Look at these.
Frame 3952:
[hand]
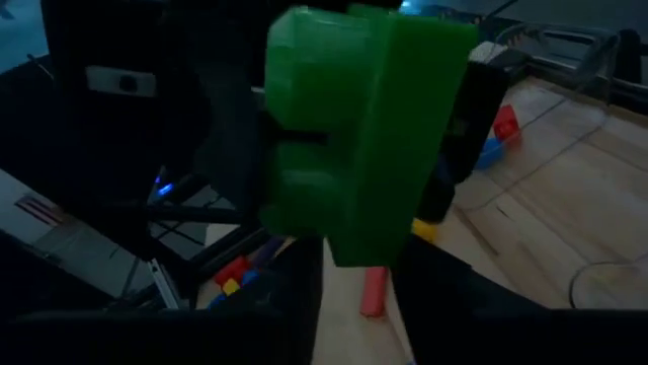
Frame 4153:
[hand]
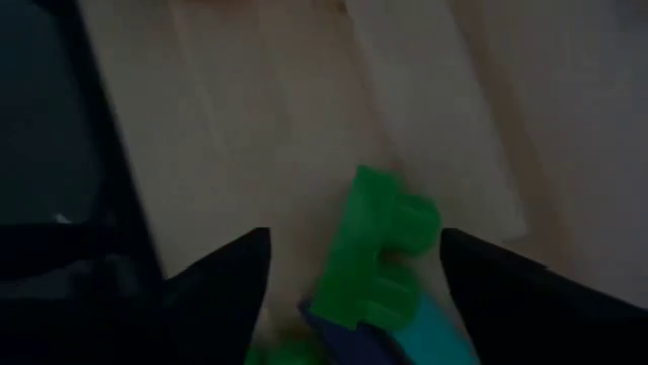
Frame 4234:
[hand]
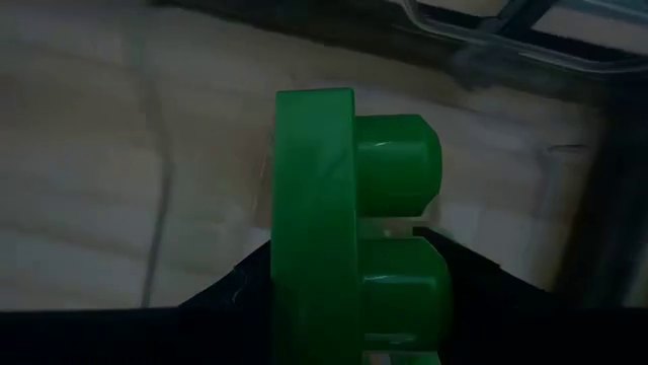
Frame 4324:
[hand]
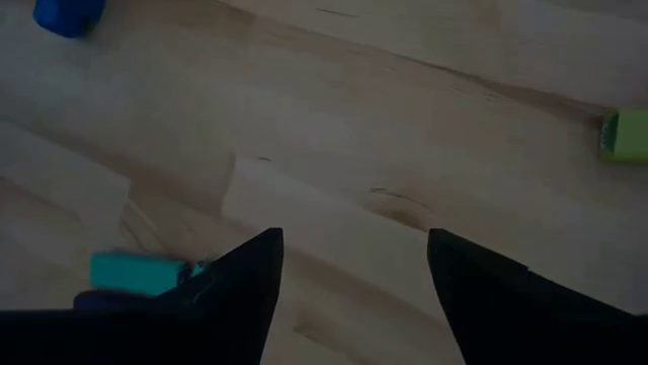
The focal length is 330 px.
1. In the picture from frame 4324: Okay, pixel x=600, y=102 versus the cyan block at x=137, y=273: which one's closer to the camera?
Pixel x=600, y=102.
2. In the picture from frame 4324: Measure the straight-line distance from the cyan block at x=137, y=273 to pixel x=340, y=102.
18.3 cm.
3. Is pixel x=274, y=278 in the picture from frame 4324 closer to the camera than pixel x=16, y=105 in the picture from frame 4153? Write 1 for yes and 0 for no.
1
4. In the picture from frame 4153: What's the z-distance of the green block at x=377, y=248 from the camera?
13.0 cm.
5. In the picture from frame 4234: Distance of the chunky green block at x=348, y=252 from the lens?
7.3 cm.
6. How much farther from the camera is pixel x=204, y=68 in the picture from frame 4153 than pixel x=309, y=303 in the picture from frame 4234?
11.3 cm.
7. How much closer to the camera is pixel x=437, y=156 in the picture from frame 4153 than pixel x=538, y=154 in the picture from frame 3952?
27.7 cm.
